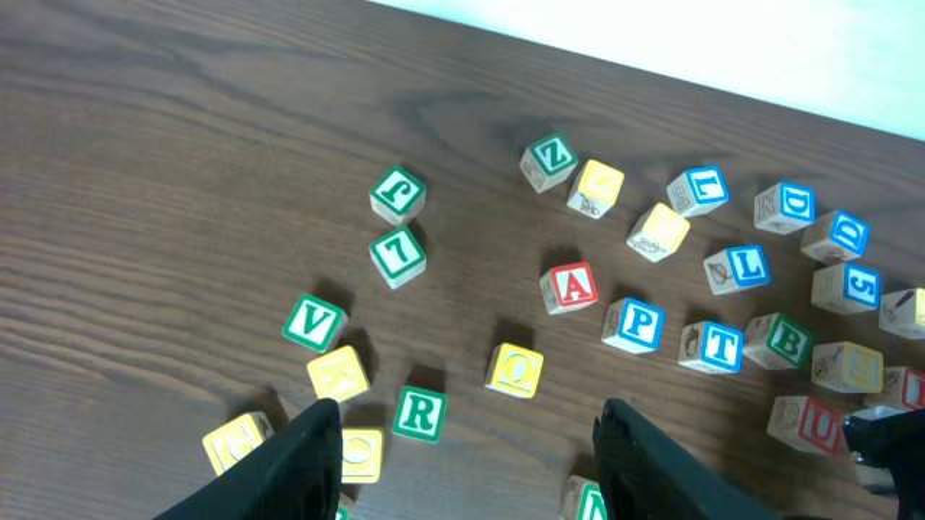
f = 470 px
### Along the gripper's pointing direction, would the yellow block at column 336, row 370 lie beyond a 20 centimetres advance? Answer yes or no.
No.

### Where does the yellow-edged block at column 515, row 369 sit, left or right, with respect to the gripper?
Right.

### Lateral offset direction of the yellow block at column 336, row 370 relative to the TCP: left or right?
Left.

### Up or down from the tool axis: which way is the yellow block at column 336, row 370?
Down.

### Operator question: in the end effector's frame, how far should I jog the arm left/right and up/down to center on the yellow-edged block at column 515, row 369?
Right 3.3 centimetres, down 12.9 centimetres.

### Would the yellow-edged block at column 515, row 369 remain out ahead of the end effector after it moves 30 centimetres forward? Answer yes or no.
No.

